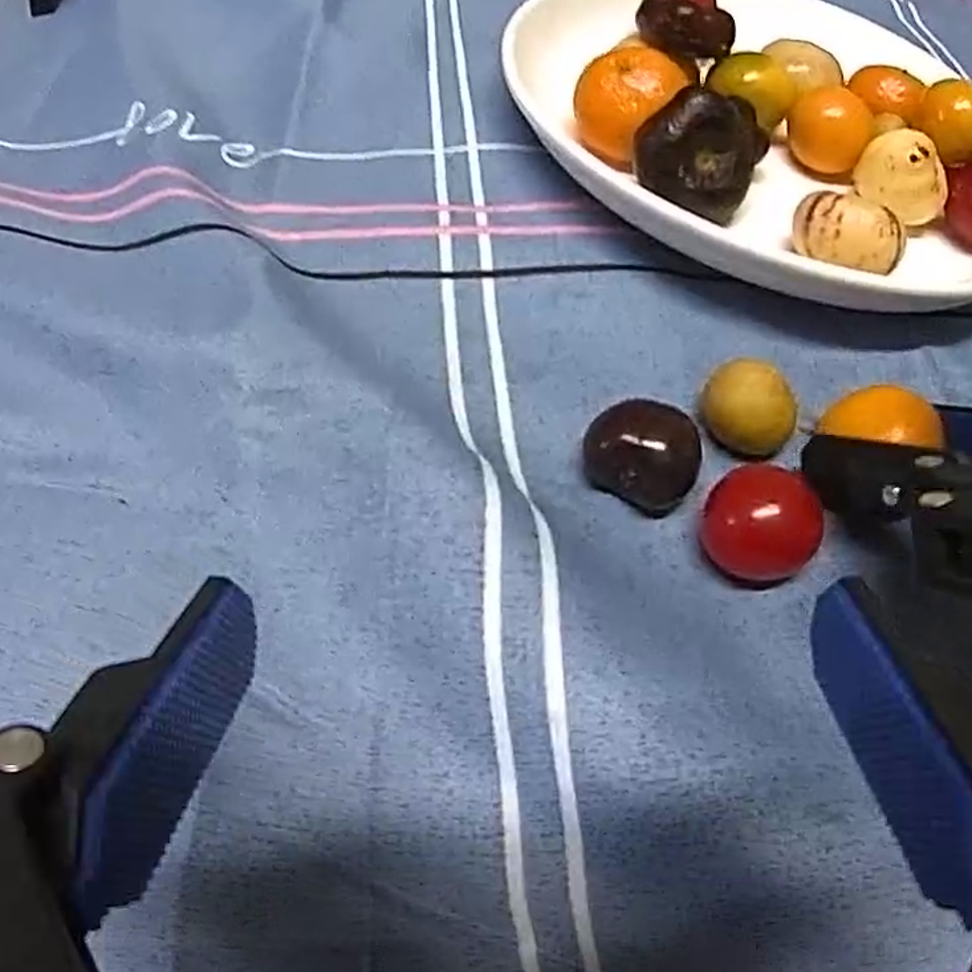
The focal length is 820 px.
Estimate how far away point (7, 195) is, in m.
0.264
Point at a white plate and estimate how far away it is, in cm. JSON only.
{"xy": [570, 21], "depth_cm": 36.1}
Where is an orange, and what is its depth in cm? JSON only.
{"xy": [829, 123], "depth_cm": 31.1}
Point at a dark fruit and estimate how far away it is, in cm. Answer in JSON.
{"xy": [637, 447], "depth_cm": 21.2}
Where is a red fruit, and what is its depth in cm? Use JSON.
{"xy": [763, 525], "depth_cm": 19.4}
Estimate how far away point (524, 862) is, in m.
0.150
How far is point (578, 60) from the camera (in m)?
0.355
